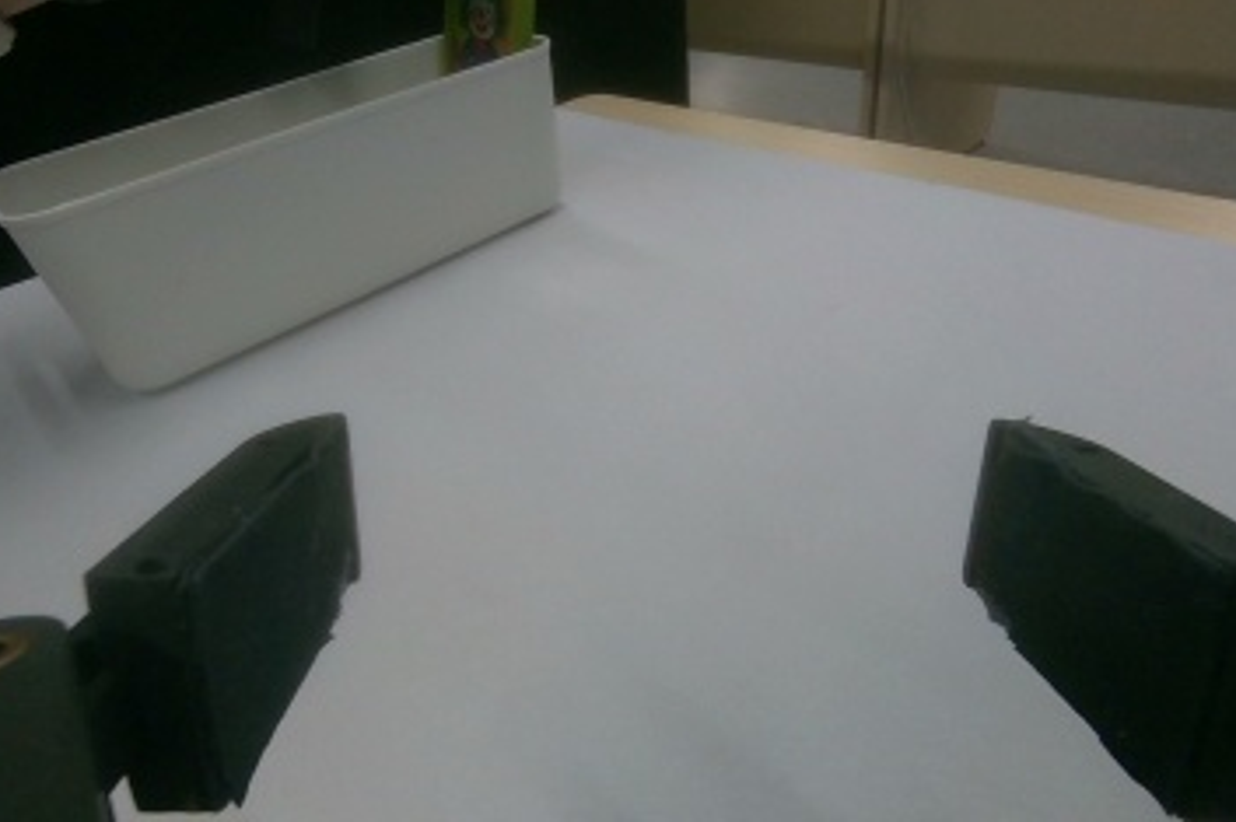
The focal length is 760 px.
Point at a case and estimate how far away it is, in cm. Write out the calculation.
Pixel: (481, 22)
Opposite edges: (446, 27), (533, 27)
Size in the image = 533 − 446 = 87 px
Actual size ≈ 5.1 cm
Distance from the camera = focal length × actual size ÷ size in the image = 760 × 5.1 ÷ 87 = 44.6 cm
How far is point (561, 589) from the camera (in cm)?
23.6
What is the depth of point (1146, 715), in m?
0.070
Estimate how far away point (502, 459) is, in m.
0.288
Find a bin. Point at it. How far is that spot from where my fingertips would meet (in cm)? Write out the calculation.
Where the fingertips would meet: pixel (650, 446), depth ≈ 11.2 cm
Bin: pixel (288, 194), depth ≈ 35.1 cm
Ahead = object depth − fingertip depth = 35.1 − 11.2 = 23.9 cm
Right of the fingertips ≈ -14.8 cm
Down from the fingertips ≈ -10.3 cm
Straight-line distance = √(ahead² + right² + down²) = √(23.9² + (-14.8)² + (-10.3)²) = 29.9 cm
